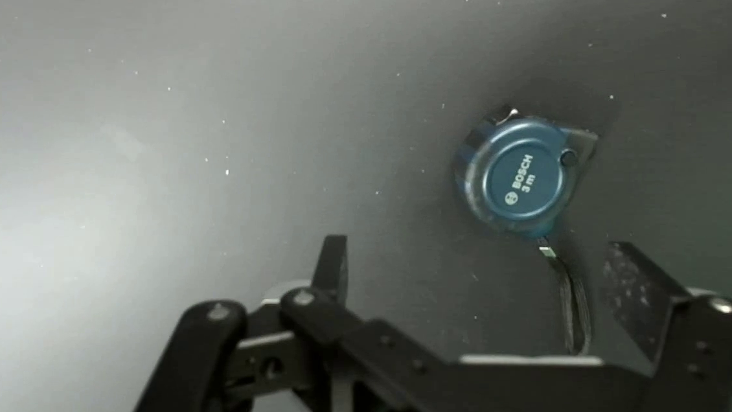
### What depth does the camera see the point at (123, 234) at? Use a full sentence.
The point at (123, 234) lies at roughly 28.7 cm from the camera.

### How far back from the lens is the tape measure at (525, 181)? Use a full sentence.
From the lens, the tape measure at (525, 181) is about 23.4 cm away.

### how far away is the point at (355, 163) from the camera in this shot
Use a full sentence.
The camera sees the point at (355, 163) at a depth of 26.9 cm.

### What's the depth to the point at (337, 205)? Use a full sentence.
Seen from the camera, the point at (337, 205) lies at a depth of 27.8 cm.

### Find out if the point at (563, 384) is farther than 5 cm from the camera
Yes

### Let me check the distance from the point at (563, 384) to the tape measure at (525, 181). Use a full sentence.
Between the point at (563, 384) and the tape measure at (525, 181), the distance is 15.7 cm.

